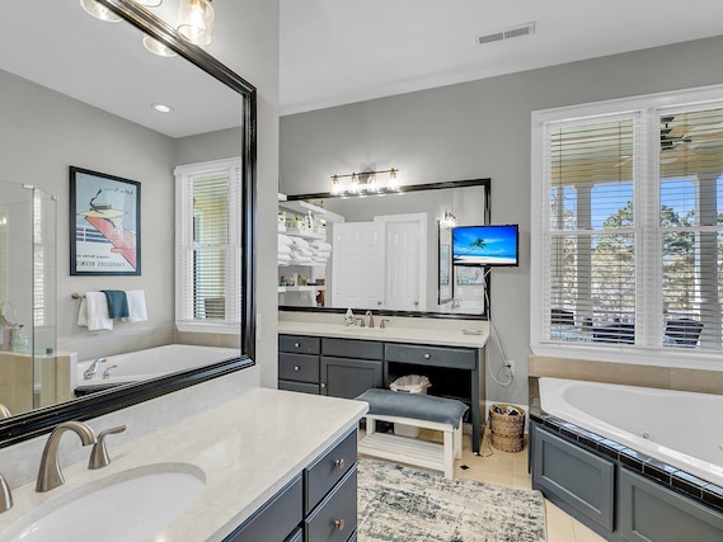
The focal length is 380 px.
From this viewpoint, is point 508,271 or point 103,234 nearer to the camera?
point 103,234

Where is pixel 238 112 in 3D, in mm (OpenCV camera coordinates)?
(-516, -670, 1613)

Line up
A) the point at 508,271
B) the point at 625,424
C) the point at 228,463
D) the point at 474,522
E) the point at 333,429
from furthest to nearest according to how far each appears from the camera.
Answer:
the point at 508,271
the point at 625,424
the point at 474,522
the point at 333,429
the point at 228,463

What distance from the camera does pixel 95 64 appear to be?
111 centimetres

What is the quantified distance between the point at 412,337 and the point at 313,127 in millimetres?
2346

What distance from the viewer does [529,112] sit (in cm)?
300

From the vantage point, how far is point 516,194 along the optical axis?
305cm

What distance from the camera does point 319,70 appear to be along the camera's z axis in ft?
10.2

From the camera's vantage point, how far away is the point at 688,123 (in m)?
2.58

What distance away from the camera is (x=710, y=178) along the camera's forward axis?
99.3 inches

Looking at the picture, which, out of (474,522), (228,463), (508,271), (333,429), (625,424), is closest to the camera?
(228,463)

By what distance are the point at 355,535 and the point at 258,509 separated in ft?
2.27

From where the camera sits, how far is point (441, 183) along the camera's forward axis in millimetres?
3275

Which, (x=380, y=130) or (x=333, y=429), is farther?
(x=380, y=130)

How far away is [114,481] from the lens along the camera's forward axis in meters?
0.97

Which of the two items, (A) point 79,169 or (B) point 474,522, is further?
(B) point 474,522

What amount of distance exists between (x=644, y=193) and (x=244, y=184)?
2777 mm

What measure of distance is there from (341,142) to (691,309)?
3164 mm

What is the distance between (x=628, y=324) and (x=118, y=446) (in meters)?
3.13

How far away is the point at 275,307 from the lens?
187 centimetres

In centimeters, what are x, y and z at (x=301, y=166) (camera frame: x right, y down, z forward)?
(-60, -107, 389)

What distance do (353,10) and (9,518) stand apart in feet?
9.03

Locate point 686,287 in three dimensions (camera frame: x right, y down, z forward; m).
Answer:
(2.30, 0.12, 2.56)
